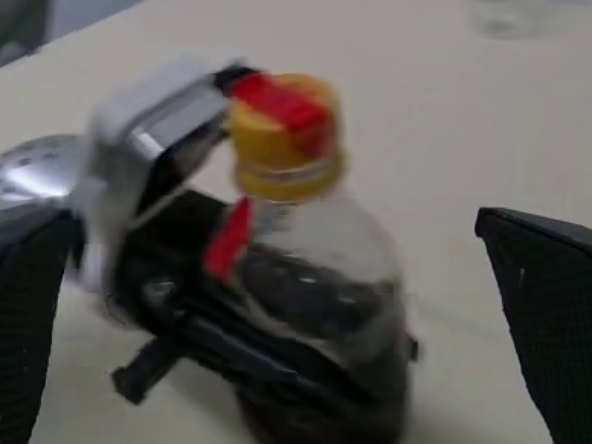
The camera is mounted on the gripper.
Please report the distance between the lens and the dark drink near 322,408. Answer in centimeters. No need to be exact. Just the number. 20
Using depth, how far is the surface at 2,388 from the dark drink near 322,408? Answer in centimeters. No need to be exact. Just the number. 14
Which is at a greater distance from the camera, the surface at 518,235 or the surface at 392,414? surface at 392,414
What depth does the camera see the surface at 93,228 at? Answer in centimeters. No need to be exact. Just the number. 21
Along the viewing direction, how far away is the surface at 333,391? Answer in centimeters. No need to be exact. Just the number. 20
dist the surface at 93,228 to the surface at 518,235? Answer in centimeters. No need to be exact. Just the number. 15
